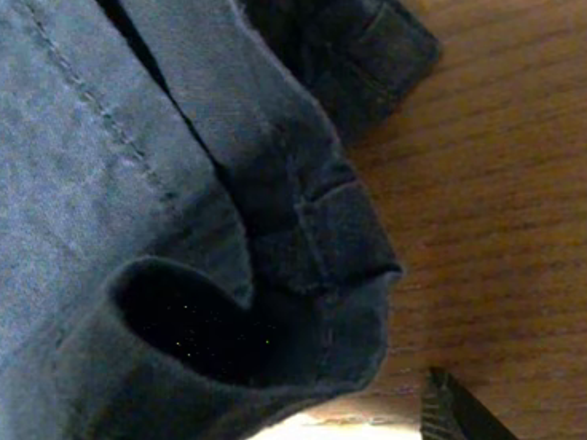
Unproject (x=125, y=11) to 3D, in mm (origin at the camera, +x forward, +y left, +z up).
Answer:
(101, 32, 40)

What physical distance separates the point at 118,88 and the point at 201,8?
0.079 feet

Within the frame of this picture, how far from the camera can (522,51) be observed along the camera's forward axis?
7.9cm

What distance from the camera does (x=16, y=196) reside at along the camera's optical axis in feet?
0.39

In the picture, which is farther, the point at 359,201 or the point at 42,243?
the point at 42,243

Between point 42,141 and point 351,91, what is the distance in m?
0.07

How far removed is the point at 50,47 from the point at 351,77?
6.3cm

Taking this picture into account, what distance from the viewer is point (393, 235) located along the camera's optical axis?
0.298ft

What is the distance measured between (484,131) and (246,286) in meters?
0.05

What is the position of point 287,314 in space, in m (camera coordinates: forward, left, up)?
(0.094, 0.001, -0.017)

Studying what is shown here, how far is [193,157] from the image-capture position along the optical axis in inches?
3.94

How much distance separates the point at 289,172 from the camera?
0.302 feet

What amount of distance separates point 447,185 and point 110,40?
70 millimetres

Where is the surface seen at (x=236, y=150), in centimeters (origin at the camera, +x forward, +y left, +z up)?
(9.6, 1.0, 1.3)

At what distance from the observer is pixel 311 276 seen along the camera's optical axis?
0.09 meters

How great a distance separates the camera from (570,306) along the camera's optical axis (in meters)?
0.08

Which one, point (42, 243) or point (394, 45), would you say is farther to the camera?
point (42, 243)

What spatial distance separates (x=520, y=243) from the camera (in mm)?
83

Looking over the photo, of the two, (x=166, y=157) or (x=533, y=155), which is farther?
(x=166, y=157)

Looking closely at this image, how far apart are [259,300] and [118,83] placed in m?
0.05

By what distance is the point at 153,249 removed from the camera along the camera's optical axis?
10.7 cm
